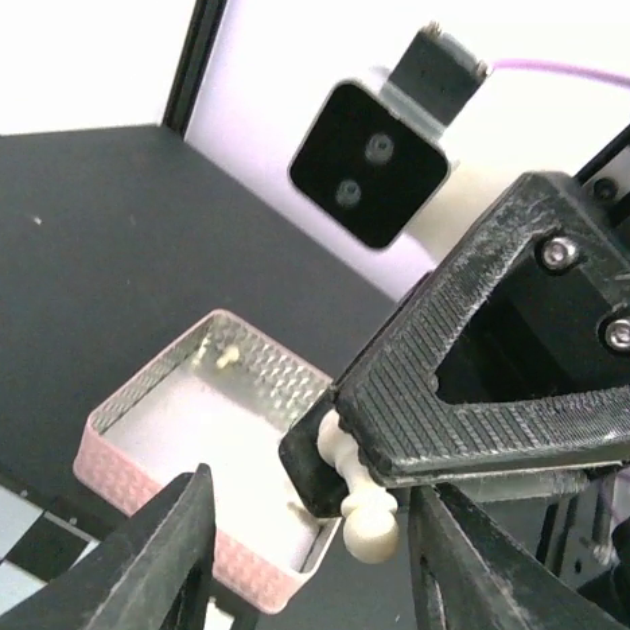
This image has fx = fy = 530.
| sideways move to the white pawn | 0.3 inches to the right |
